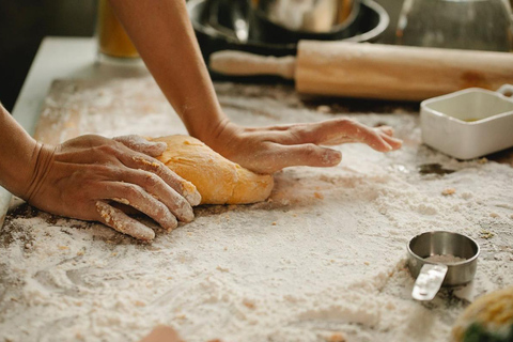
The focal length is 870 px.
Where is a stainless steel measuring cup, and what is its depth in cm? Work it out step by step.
Position in the image: (440, 262)
Edges: (414, 277), (477, 243)
Apparent span = √((477 - 414)² + (277 - 243)²) = 72 px
Physical span ≈ 5.9 cm
Distance from the camera = focal length × physical span / apparent span = 870 × 5.9 / 72 = 71.3 cm
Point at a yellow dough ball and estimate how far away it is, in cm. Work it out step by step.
Position in the image: (214, 172)
Edges: (152, 139), (265, 199)
Apparent span = √((265 - 152)² + (199 - 139)²) = 128 px
Physical span ≈ 12.2 cm
Distance from the camera = focal length × physical span / apparent span = 870 × 12.2 / 128 = 82.9 cm
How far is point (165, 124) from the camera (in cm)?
101.3
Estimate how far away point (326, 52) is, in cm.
107.5
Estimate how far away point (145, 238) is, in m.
0.767
